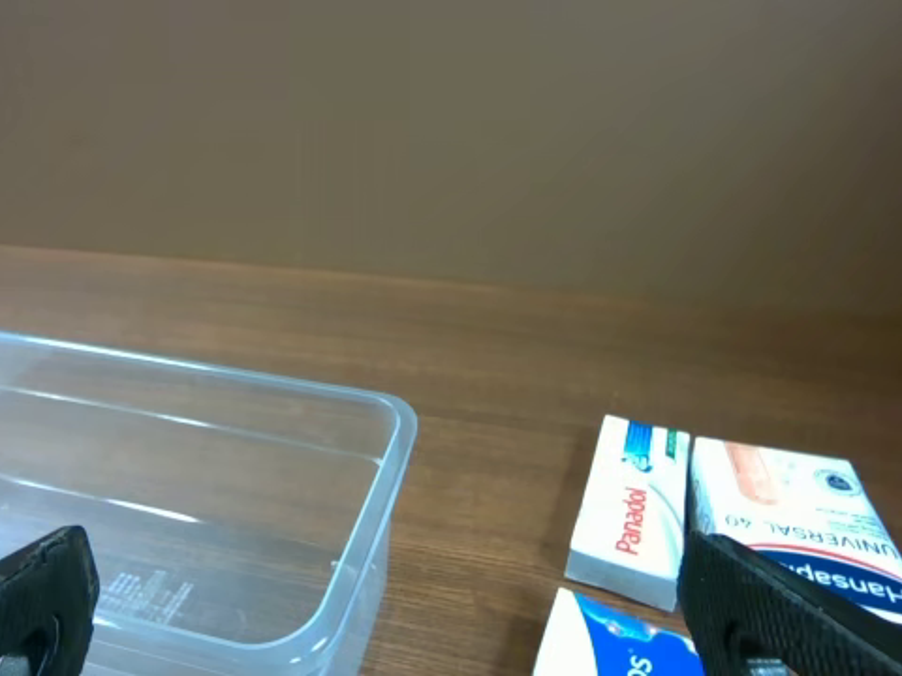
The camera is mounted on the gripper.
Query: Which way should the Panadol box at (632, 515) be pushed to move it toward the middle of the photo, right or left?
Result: left
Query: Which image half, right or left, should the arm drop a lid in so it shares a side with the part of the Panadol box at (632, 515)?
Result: right
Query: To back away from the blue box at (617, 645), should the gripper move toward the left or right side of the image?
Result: left
